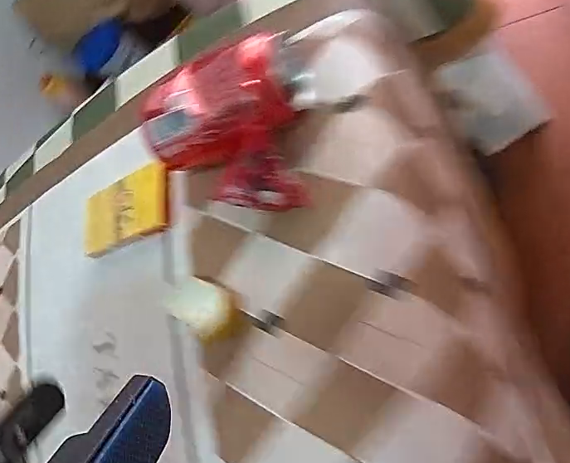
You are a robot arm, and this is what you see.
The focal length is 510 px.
farther one between the surface at x=410, y=402 and the surface at x=377, y=18 - the surface at x=377, y=18
further back: the surface at x=236, y=363 or the surface at x=337, y=389 - the surface at x=236, y=363
measured depth of the surface at x=309, y=384 - 28.8 centimetres
point-to-point distance the surface at x=236, y=363–the surface at x=377, y=18 - 26.9 centimetres
camera-to-surface at x=392, y=43 distance - 36.4 centimetres
the surface at x=180, y=52 z distance from camera - 43.8 centimetres
